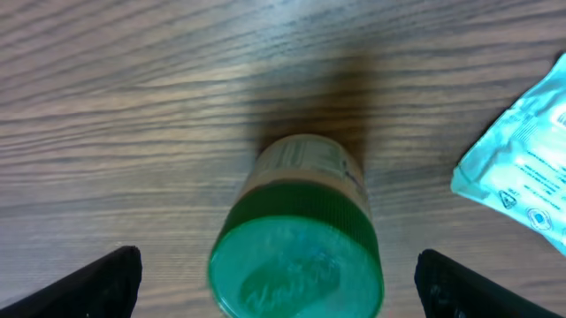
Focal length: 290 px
1. What's the left-right, up-down, front-back correction to get the jaws on the teal packet? Reply in plain English.
12.2cm to the right, 0.1cm up and 6.4cm forward in the hand's frame.
